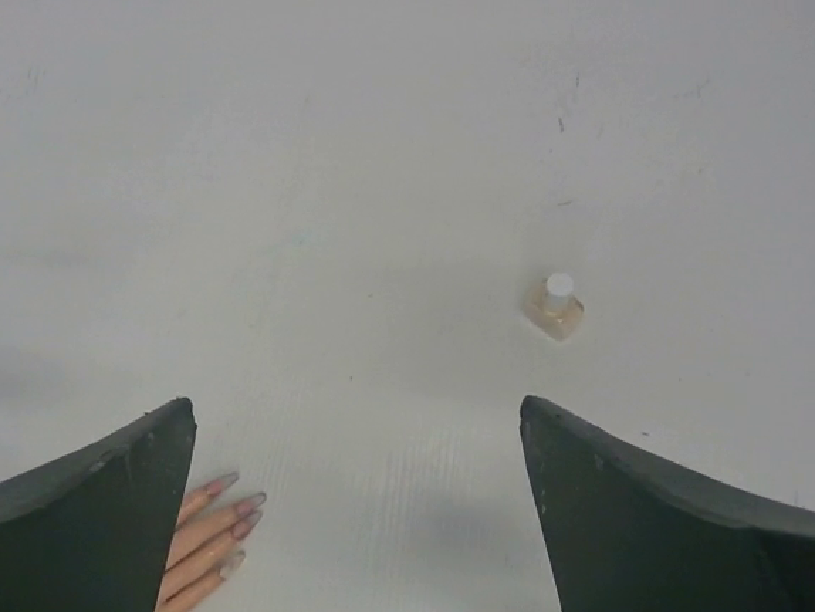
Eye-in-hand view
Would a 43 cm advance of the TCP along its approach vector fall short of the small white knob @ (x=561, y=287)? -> no
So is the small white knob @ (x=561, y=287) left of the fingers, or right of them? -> The answer is right.
